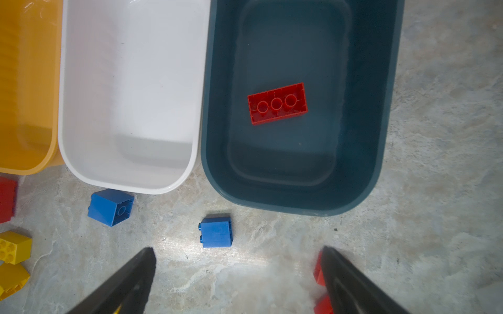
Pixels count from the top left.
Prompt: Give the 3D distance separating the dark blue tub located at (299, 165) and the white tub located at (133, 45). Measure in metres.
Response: Somewhere around 0.274 m.

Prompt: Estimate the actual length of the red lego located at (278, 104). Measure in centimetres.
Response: Approximately 6.4 cm.

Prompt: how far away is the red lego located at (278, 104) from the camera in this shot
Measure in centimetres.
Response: The depth is 20.7 cm.

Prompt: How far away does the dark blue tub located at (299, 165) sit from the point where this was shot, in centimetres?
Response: Looks like 22.2 cm.

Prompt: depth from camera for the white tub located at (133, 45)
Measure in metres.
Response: About 0.247 m.

